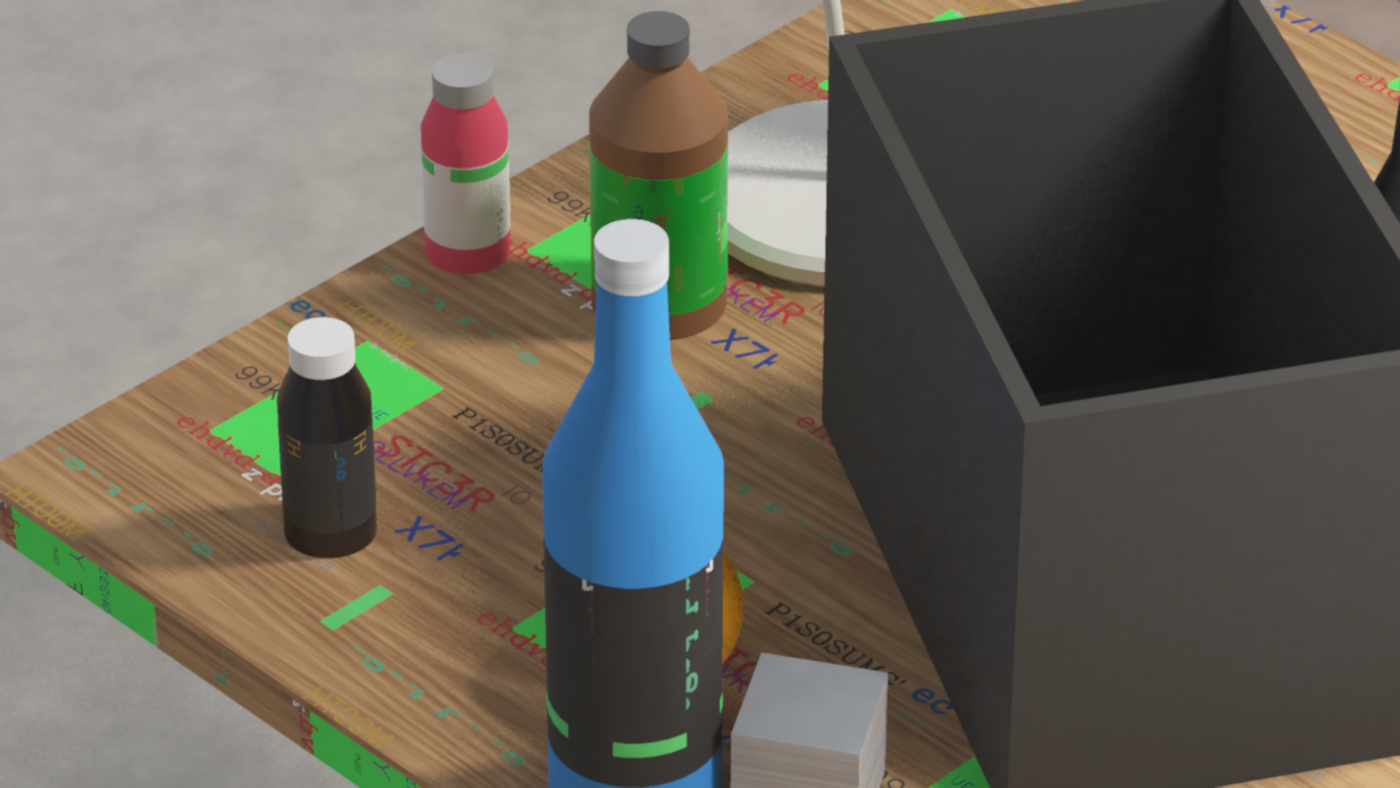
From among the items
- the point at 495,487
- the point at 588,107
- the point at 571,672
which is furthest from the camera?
the point at 588,107

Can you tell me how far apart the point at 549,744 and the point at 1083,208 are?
1.305 feet

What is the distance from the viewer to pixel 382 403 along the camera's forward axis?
8.644 ft

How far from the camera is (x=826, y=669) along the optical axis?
2388 millimetres

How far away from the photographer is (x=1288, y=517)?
2328 millimetres

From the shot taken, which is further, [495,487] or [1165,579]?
[495,487]

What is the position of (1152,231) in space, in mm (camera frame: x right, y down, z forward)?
(214, -77, 2595)

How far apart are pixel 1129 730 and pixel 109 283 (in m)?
1.74

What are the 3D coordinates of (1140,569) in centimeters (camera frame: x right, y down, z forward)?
(18.7, 7.5, 232.4)

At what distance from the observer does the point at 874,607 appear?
251.1 cm

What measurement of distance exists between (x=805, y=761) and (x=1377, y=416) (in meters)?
0.29

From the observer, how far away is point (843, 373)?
256.5 centimetres

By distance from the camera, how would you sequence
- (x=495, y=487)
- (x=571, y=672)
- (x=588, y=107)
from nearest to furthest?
(x=571, y=672) < (x=495, y=487) < (x=588, y=107)

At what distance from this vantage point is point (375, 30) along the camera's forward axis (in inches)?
167.40

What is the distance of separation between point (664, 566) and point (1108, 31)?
15.48 inches

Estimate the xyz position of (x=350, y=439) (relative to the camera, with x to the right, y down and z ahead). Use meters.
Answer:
(-0.160, 0.021, 2.503)

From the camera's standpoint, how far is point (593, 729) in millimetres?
2336

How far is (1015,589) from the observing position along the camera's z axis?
2316mm

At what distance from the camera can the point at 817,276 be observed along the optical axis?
2701 mm

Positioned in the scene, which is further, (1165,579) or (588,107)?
(588,107)

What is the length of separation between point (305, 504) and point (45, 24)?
1798 mm

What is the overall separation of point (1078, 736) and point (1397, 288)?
9.35 inches

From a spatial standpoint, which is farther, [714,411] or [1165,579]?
[714,411]
